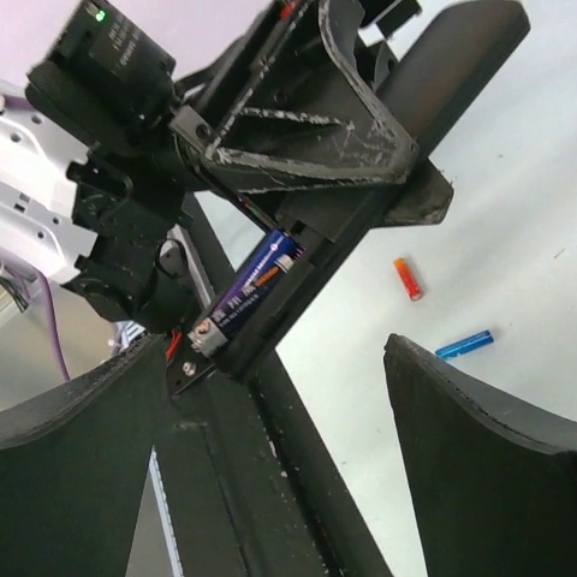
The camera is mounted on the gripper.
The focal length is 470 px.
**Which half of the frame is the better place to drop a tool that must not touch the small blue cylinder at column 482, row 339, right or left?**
left

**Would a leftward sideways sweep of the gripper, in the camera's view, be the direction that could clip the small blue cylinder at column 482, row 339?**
no

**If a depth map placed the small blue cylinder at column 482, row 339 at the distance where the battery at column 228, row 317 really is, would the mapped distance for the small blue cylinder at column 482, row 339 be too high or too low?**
too low

